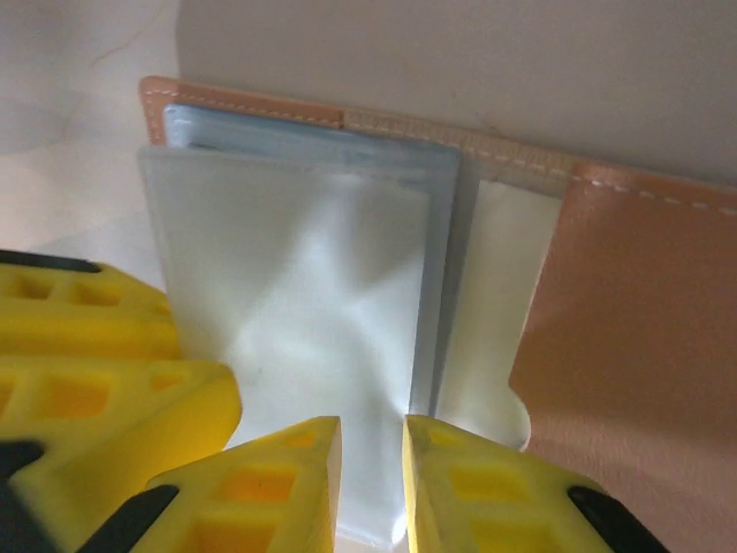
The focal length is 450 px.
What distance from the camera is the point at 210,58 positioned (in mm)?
100

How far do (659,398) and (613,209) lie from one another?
32 mm

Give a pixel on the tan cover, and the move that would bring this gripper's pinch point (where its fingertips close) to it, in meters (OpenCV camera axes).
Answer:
(633, 346), offset (0.041, -0.023, -0.023)

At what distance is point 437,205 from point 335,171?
0.018 meters

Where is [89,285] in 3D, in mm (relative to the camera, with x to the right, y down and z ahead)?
(-64, 2, 104)

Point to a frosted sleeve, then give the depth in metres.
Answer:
[299,300], 0.090 metres

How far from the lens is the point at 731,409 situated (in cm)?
6.7

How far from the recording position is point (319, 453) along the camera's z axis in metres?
0.073

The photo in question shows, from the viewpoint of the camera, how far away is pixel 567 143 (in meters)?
0.068

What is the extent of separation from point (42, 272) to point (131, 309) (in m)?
0.024

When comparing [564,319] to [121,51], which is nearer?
[564,319]

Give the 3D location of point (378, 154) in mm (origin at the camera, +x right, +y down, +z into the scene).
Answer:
(2, -21, 80)

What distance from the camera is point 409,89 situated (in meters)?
0.078

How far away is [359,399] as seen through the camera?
100 millimetres

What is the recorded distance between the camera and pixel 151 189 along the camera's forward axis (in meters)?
0.084

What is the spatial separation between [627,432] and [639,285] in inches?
1.10

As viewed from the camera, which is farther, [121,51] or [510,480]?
[121,51]

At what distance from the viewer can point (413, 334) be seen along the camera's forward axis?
89mm

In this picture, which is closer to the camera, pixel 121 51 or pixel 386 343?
pixel 386 343
